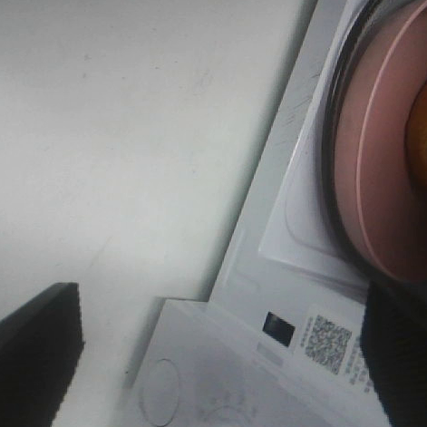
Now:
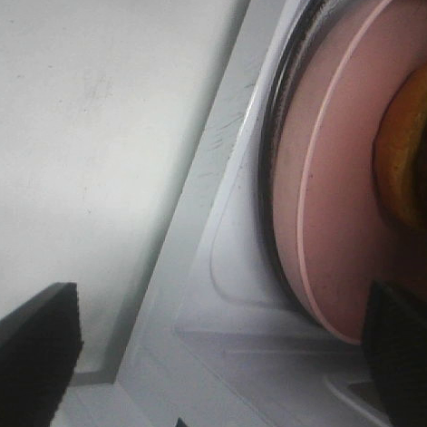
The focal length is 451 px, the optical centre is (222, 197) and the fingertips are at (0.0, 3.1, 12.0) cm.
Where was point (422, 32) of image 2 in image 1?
out of view
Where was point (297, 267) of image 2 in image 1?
[356, 214]
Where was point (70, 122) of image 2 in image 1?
[186, 103]
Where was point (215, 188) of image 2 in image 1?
[290, 151]
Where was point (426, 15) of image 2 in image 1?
out of view
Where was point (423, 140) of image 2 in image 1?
out of view
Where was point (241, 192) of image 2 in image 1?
[308, 157]
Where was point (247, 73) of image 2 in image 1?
[312, 67]
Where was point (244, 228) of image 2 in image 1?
[309, 187]
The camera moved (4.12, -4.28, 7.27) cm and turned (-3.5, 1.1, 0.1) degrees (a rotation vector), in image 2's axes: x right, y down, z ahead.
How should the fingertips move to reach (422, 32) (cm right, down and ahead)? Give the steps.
In image 1: out of view, so can't triangulate
Estimated depth ≈ 25.8 cm
Right of the camera = (x - centre x) * depth / focal length = (422 - 222) * 25.8 / 451 = 11.4 cm
Down from the camera = (y - centre y) * depth / focal length = (32 - 197) * 25.8 / 451 = -9.4 cm
From the fingertips = (right, down, depth) - fingertips = (11.4, -9.4, 25.8) - (0.0, 3.1, 12.0) = (11.4, -12.5, 13.8) cm
Between the fingers? no
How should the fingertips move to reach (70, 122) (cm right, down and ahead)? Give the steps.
In image 1: (186, 103)
Lens distortion: small
With the camera's turn undone = (186, 103) rotated by (3.5, -1.1, -0.1) degrees = (176, 74)
Shift in x = 176 - 70 = 106 px
Pixels from centre = 176 - 222 = -46 px
Depth = (focal length * move right - pixels from centre * move ahead) / shift = (451 * 4.12 - (-46) * 7.27) / 106 = (1858.12 - (-334.42)) / 106 = 2192.54 / 106 = 20.7 cm
Right of the camera = (x - centre x) * depth / focal length = (70 - 222) * 20.7 / 451 = -7.0 cm
Down from the camera = (y - centre y) * depth / focal length = (122 - 197) * 20.7 / 451 = -3.4 cm
From the fingertips = (right, down, depth) - fingertips = (-7.0, -3.4, 20.7) - (0.0, 3.1, 12.0) = (-7.0, -6.5, 8.7) cm
Between the fingers? no
